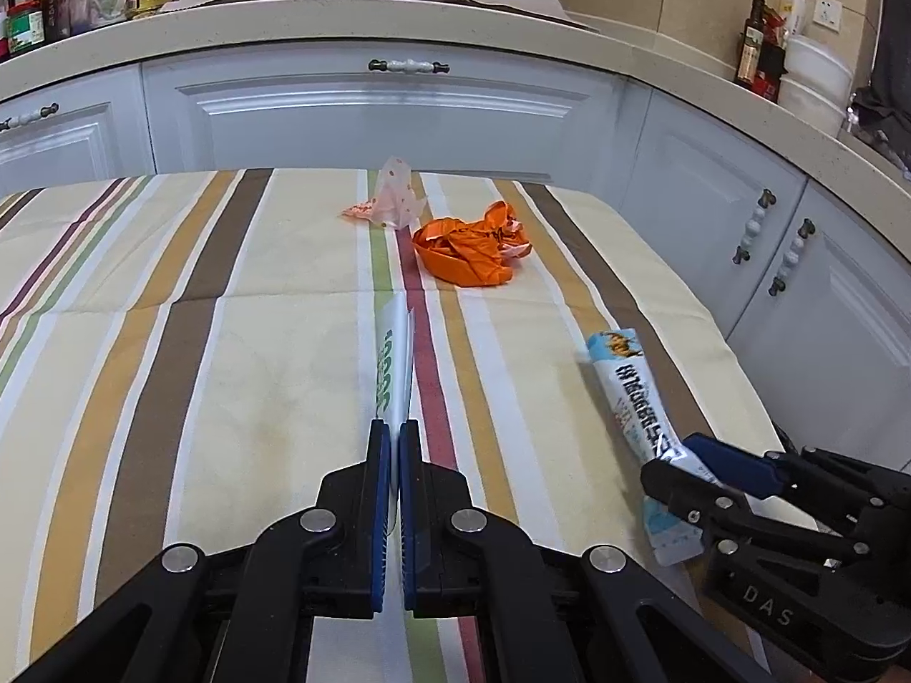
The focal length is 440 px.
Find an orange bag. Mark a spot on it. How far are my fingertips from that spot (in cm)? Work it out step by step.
Where the fingertips would meet: pixel (395, 441), depth ≈ 13.1 cm
Orange bag: pixel (459, 252), depth ≈ 27.8 cm
Ahead = object depth − fingertip depth = 27.8 − 13.1 = 14.7 cm
Right of the fingertips ≈ 4.1 cm
Down from the fingertips ≈ -8.2 cm
Total distance = √(ahead² + right² + down²) = √(14.7² + 4.1² + (-8.2)²) = 17.3 cm
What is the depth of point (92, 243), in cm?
30.8
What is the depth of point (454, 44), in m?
0.55
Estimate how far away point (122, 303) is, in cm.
25.3
